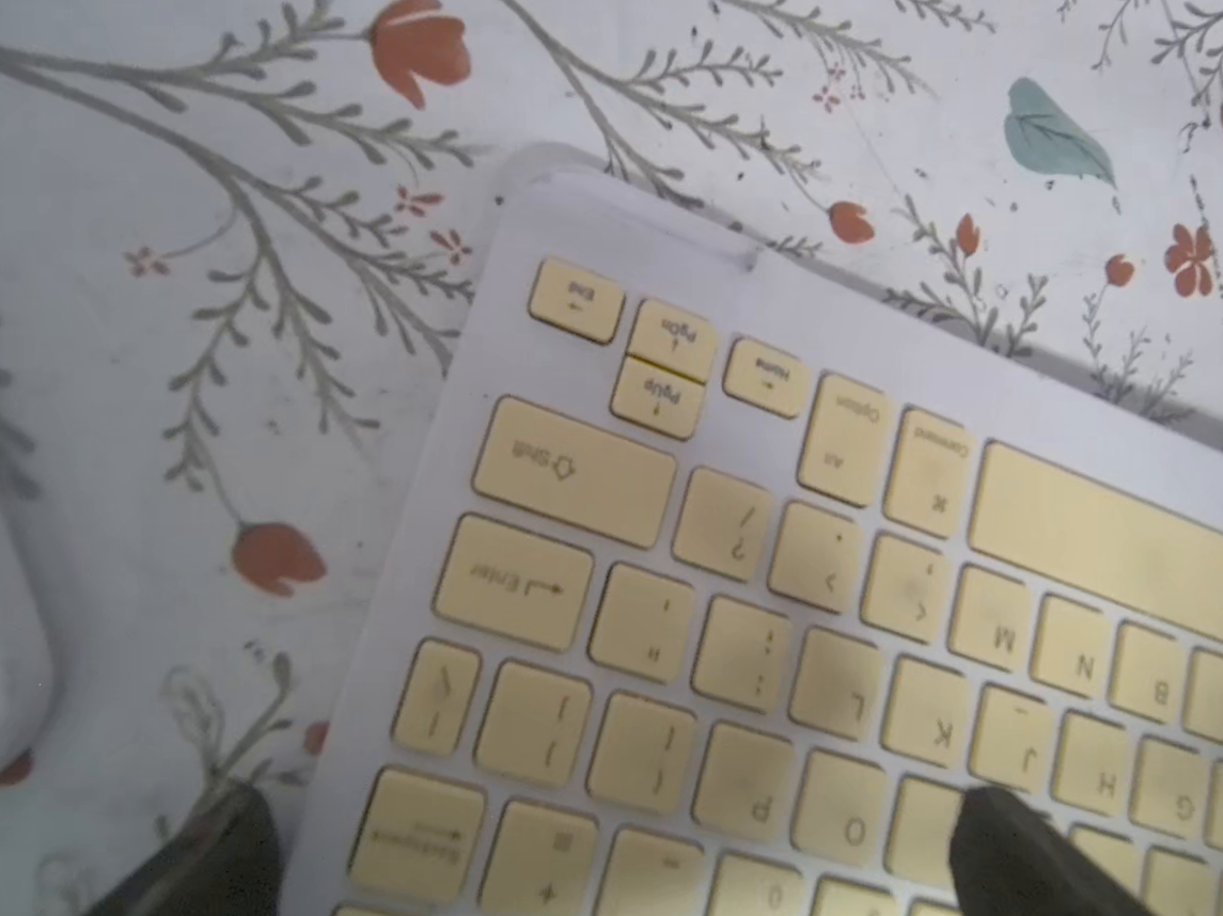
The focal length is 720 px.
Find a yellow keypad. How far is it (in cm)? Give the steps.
Pixel: (726, 509)
Edges: (710, 570), (735, 478)
Apparent size = √((735 − 710)² + (570 − 478)²) = 95 px
Actual size ≈ 1.3 cm
Depth = focal length × actual size / apparent size = 720 × 1.3 / 95 = 9.9 cm
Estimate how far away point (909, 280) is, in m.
0.129
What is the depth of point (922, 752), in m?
0.110
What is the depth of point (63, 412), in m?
0.088
